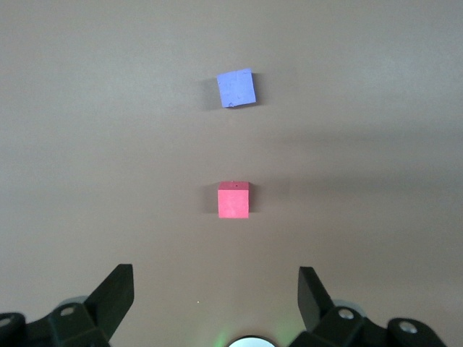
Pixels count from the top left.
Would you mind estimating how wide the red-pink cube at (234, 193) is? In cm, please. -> Best guess: 6.0 centimetres.
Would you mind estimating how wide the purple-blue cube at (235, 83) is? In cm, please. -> Best guess: 5.9 centimetres.
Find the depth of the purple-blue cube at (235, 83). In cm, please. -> Close to 49.8 centimetres.
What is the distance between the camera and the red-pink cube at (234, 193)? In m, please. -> Depth: 0.549 metres.
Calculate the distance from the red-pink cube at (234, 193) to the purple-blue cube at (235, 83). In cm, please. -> Roughly 20.5 centimetres.
